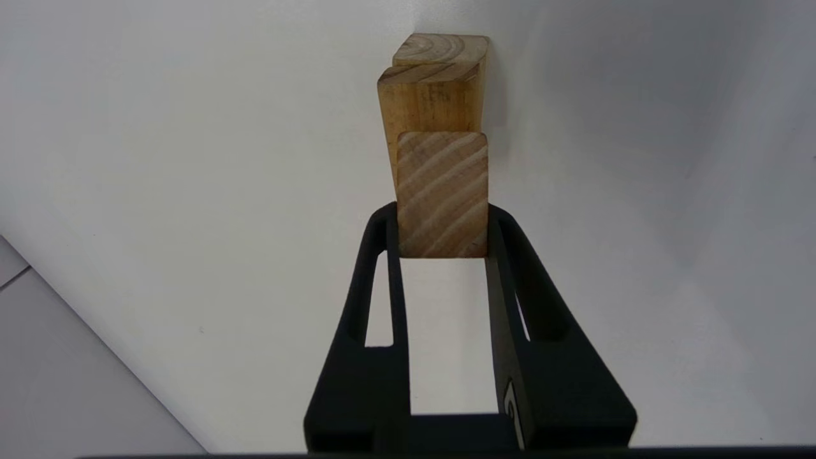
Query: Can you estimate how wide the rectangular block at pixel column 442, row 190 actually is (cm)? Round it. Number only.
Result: 2
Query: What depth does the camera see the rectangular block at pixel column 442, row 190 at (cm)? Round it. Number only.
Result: 10
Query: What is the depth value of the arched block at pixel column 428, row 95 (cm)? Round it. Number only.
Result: 12
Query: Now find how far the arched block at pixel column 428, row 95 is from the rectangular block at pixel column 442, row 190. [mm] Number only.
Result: 33
